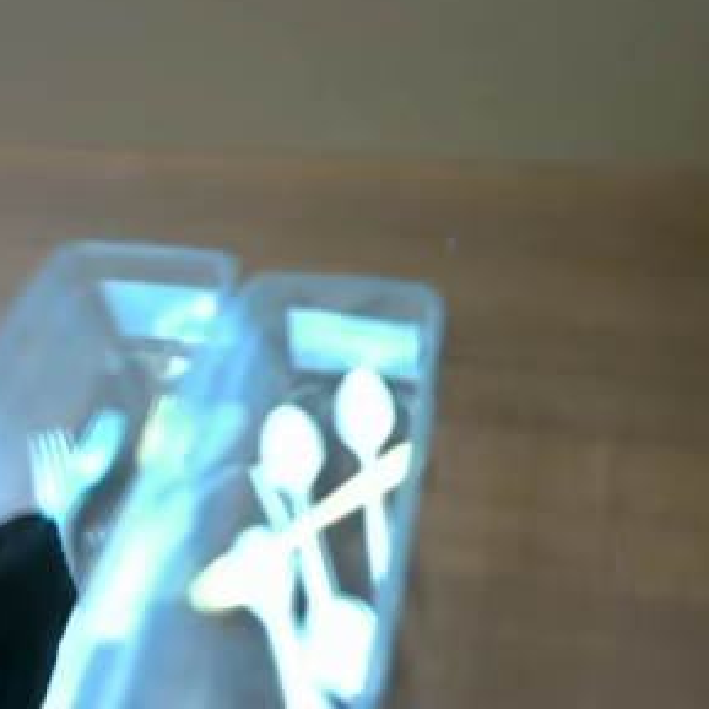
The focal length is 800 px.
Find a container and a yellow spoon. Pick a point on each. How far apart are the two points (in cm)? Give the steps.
Container: pixel (307, 325), depth ≈ 53.7 cm
Yellow spoon: pixel (217, 590), depth ≈ 45.3 cm
Gap across the image ≈ 15.0 cm
Depth gap = 53.7 − 45.3 = 8.4 cm
Straight-line distance = √(gap across the image² + depth gap²) = √(15.0² + 8.4²) = 17.2 cm
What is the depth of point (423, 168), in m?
0.733
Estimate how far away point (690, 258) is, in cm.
64.3
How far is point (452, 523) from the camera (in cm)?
49.1
